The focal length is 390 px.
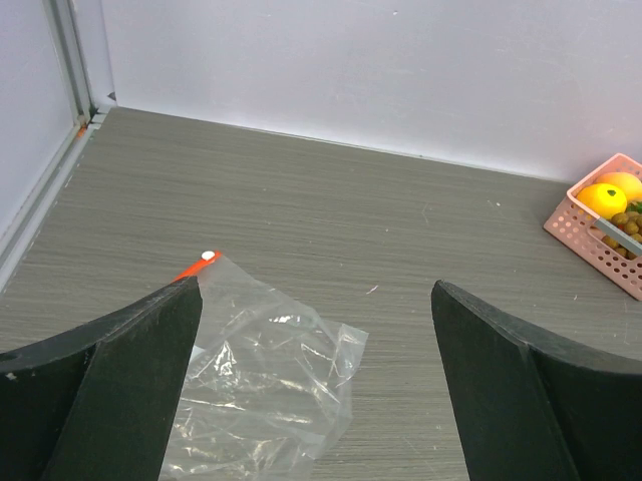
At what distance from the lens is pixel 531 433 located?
0.261 feet

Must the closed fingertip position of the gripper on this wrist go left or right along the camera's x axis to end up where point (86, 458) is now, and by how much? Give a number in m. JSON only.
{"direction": "left", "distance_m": 0.045}

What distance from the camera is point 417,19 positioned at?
0.62m

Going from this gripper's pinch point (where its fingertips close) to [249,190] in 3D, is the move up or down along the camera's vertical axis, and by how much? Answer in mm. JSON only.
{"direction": "up", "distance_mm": 96}

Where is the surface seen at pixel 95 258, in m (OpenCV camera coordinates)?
(-0.271, 0.019, 0.471)

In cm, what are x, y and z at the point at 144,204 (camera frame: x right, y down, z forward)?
(-24.4, -5.2, 54.3)

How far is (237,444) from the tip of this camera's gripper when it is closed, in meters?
0.30

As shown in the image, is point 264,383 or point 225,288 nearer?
point 264,383

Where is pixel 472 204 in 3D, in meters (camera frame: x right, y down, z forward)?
(0.276, -0.068, 0.714)

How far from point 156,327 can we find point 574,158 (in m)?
0.96

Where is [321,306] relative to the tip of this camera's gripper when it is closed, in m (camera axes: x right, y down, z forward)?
(0.003, 0.064, 0.350)

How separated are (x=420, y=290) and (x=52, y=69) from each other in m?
0.63

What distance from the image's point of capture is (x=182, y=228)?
0.53 metres

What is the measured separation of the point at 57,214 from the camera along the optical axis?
0.50 m

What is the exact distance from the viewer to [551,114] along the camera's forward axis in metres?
0.76

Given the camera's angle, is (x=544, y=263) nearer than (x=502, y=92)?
Yes

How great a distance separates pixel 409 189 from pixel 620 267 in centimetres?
36.4

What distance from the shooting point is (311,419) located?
0.41 meters

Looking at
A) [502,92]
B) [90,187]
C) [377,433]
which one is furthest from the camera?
[502,92]

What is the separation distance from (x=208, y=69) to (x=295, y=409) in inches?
21.70

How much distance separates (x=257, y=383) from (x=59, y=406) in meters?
0.37

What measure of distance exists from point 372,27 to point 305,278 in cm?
41.5

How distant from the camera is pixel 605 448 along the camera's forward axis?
63 millimetres

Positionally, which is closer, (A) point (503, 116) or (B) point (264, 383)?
(B) point (264, 383)

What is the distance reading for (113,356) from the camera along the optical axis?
0.284ft

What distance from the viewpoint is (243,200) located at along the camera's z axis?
1.936ft

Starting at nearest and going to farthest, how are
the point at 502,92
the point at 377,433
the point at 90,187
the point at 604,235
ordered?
1. the point at 377,433
2. the point at 90,187
3. the point at 604,235
4. the point at 502,92
